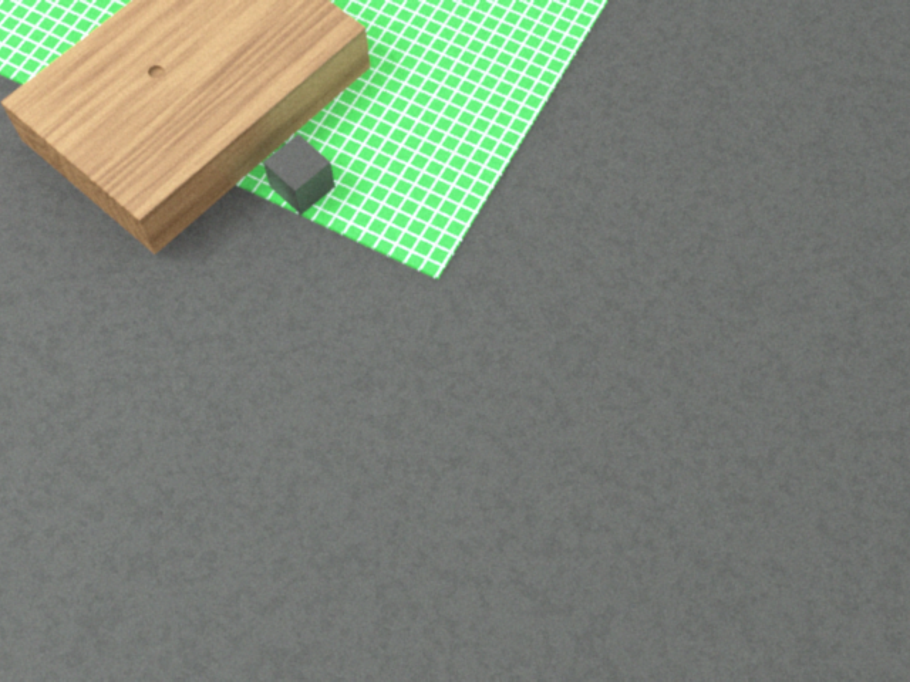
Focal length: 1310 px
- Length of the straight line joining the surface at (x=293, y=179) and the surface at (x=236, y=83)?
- 7.0 cm
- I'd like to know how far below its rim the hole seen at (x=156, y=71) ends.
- 0.4 cm
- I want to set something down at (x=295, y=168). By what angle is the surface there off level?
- 0°
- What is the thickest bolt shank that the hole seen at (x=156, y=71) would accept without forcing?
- 1.0 cm
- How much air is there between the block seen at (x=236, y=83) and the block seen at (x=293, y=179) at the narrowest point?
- 1.7 cm
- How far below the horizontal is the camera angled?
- 65°
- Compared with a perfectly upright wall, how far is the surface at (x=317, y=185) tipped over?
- 0°
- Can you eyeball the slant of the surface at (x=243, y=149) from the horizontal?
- 90°
